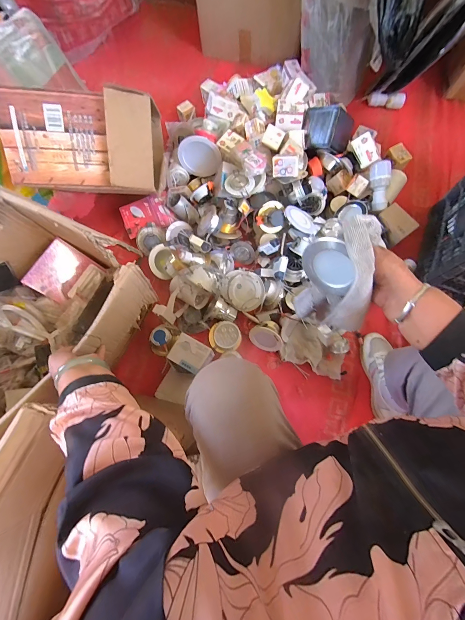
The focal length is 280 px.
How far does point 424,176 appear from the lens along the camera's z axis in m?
1.009

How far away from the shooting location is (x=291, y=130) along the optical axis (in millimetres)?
883

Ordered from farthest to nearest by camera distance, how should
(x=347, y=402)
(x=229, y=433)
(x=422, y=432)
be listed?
(x=347, y=402) > (x=229, y=433) > (x=422, y=432)

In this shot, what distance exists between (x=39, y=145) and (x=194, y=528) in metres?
0.858

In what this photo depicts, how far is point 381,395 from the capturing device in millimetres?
731

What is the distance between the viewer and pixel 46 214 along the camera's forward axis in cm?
56.1

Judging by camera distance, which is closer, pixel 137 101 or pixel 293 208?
pixel 137 101

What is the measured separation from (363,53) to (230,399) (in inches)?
51.50

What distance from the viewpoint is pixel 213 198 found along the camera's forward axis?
89.0 centimetres

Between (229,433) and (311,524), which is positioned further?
(229,433)

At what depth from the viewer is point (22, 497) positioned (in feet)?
1.550

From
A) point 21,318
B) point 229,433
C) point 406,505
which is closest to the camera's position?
point 406,505

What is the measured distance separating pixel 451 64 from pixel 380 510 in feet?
5.207

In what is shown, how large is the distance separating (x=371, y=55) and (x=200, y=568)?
1.419 metres

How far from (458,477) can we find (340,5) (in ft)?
4.010

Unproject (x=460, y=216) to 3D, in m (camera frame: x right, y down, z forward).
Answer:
(0.653, -0.269, 0.798)

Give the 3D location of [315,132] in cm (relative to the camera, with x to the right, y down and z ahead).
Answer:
(26.2, -56.5, 88.3)

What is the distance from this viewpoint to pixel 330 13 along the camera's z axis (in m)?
0.847

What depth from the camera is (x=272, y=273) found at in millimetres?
810

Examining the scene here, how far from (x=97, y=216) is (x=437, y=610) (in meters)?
1.076

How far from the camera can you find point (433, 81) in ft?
3.694

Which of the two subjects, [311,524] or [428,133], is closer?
[311,524]

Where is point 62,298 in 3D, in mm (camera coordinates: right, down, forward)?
(-461, -31, 752)
